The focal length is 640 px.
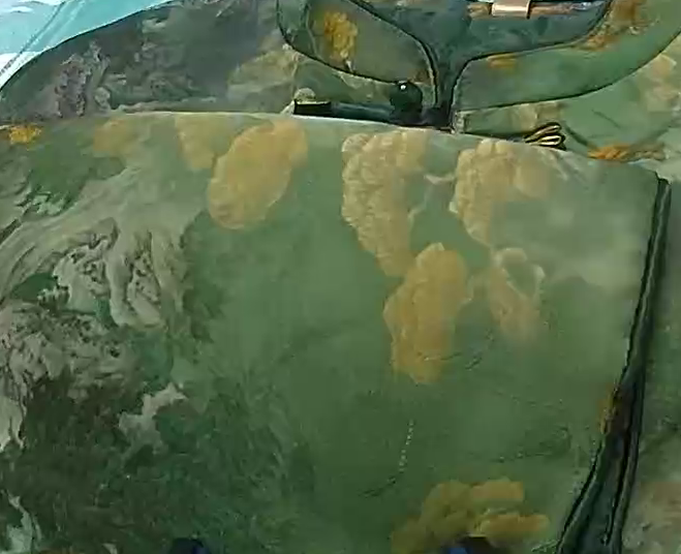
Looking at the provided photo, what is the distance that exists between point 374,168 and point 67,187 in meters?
0.078

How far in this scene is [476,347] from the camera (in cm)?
10.9

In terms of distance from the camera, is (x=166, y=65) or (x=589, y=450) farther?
(x=166, y=65)

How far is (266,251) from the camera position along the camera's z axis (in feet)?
0.413

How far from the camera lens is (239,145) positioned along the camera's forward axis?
0.140 m

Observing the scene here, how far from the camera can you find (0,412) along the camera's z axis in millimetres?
127

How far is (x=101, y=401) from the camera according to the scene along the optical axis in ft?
0.399

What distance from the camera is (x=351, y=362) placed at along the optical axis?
113mm

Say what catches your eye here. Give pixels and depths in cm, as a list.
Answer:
- large green padded garment [299,333]: 11.7 cm

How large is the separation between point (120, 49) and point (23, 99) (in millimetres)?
44

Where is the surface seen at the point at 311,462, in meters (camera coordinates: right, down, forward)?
(-0.005, 0.032, 0.109)

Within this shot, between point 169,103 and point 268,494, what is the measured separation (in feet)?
0.491

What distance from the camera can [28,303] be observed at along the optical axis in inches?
5.28

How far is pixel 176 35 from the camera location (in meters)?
0.238

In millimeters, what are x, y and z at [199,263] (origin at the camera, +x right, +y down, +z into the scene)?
(-29, -3, 129)

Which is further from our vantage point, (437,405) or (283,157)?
(283,157)

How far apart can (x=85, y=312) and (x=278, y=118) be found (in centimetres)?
6.0

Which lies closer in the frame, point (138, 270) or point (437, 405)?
point (437, 405)
